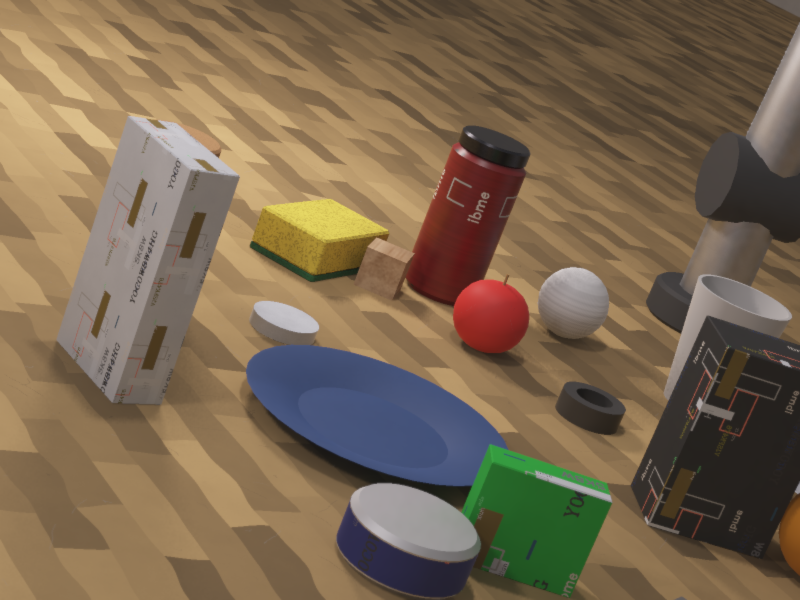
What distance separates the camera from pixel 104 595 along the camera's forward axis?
0.936 metres

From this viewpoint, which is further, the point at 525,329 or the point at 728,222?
the point at 728,222

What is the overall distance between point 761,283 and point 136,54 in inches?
30.61

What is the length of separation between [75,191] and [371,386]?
0.358 meters

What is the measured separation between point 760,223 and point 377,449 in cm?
66.2

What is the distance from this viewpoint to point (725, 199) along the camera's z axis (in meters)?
1.723

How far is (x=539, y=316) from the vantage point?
1.656m

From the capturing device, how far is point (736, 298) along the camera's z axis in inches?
62.41

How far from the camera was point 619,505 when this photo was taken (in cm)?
130.2

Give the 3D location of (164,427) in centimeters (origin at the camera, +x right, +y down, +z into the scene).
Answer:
(-15.4, 8.3, 115.0)

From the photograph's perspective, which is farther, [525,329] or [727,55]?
[727,55]

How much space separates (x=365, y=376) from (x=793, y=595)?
1.150 ft

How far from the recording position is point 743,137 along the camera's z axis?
68.78 inches

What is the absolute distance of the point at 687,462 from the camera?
126.9cm

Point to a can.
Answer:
(408, 541)

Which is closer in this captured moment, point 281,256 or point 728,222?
point 281,256

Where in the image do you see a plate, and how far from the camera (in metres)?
(373, 413), 1.286 metres

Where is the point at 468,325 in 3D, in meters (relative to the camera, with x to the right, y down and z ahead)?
(0.058, 0.021, 1.481)

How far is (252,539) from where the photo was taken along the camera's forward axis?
3.450 feet
